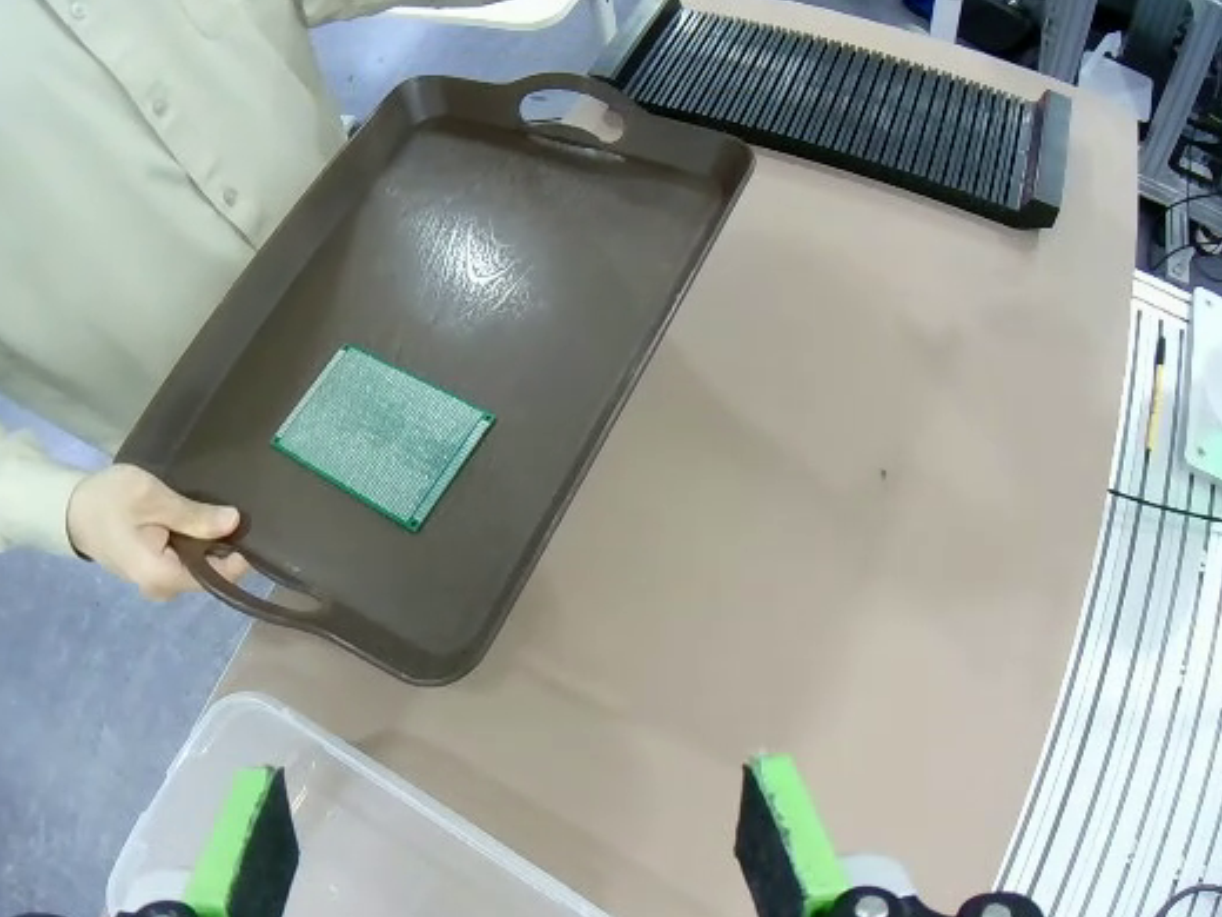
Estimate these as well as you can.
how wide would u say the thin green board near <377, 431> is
Edge to edge, the thin green board near <377, 431> spans 83 millimetres.

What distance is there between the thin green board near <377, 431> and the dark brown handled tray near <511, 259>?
In the real scene, the thin green board near <377, 431> and the dark brown handled tray near <511, 259> are separated by 146 millimetres, point to point.

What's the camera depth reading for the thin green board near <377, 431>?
The thin green board near <377, 431> is at a depth of 524 millimetres.

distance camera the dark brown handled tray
The camera sees the dark brown handled tray at a depth of 547 millimetres.

